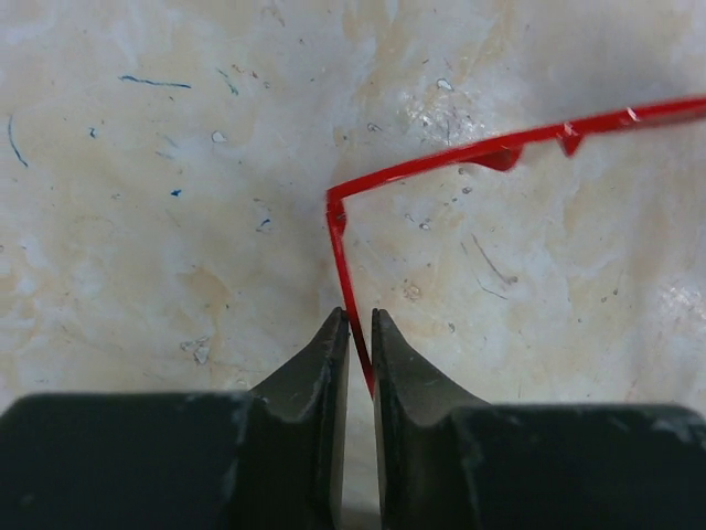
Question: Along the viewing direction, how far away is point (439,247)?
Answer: 168 mm.

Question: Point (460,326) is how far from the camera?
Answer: 175 mm.

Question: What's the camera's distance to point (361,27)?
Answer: 151 mm.

